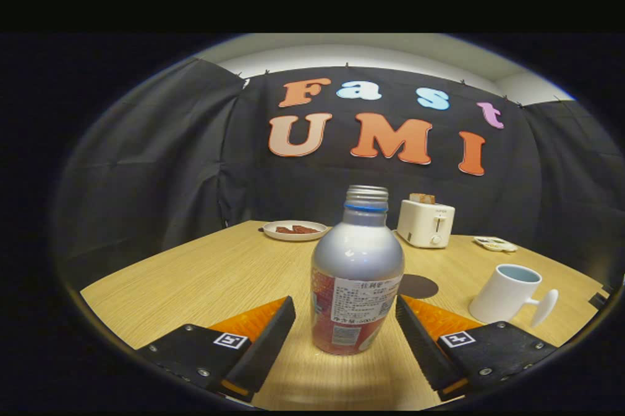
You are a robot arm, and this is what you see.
Measure the width of the upright bottle from the image. I need it in inches. Digits only.
2.6

